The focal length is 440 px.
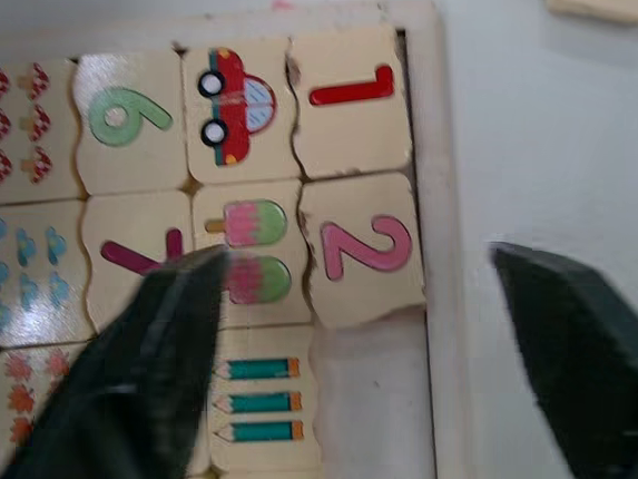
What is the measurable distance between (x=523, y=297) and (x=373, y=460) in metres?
0.055

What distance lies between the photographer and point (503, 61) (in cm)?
10.6

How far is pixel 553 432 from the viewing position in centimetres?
8.0

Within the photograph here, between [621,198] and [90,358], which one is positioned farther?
[621,198]

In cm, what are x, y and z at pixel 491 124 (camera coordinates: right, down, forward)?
(4.2, -2.8, 10.6)

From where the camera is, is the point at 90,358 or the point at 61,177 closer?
the point at 90,358

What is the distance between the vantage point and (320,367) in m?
0.108

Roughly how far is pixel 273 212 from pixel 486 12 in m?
0.072

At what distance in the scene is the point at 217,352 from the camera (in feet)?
0.355

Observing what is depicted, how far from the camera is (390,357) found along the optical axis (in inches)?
4.22

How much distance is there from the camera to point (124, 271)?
4.31 inches

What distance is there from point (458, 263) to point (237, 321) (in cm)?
5.6

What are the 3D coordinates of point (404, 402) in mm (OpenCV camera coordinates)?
(21, 40, 108)

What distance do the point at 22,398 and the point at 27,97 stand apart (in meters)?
0.079

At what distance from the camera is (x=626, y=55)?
10.4 centimetres

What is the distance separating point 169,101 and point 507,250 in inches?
3.50

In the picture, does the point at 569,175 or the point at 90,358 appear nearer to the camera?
the point at 90,358

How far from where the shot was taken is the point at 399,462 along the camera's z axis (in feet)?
0.356

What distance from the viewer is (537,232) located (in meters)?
0.106

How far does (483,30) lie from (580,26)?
0.93 inches

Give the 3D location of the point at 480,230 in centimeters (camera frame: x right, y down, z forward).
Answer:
(4.0, -0.2, 10.6)
